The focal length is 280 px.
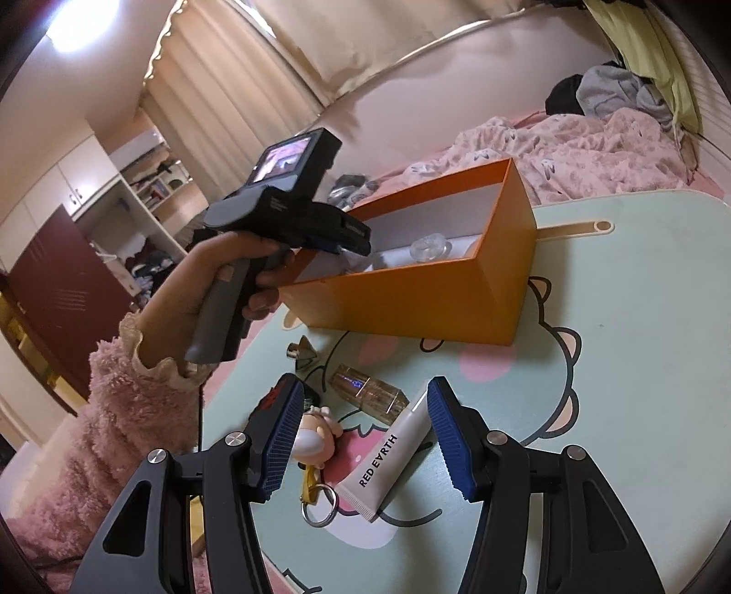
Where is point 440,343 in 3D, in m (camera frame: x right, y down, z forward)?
(0.052, 0.022, 0.187)

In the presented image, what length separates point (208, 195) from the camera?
2070mm

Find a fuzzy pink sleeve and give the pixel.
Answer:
(114, 411)

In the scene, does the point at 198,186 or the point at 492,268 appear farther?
the point at 198,186

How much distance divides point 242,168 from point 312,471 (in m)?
2.24

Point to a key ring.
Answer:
[315,439]

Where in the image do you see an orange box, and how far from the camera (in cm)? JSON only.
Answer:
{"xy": [411, 297], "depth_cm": 16.8}

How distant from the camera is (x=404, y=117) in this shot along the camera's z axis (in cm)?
121.5

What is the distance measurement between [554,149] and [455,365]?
2.746 ft

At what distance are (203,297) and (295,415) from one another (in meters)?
0.14

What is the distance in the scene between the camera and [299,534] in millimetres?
129

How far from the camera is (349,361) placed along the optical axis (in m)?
0.23

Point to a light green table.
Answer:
(640, 347)

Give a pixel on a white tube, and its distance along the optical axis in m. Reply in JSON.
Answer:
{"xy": [389, 462], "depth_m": 0.128}

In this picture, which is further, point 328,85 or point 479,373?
point 328,85

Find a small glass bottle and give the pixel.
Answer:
[370, 393]

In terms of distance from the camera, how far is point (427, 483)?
0.12 meters

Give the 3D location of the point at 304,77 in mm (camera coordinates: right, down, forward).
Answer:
(-326, -1264, 1106)

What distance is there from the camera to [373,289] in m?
0.18

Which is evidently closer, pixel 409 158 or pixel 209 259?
pixel 209 259

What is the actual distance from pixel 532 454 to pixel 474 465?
0.02 m

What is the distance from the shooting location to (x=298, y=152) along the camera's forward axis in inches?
8.18

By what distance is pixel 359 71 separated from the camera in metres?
1.07
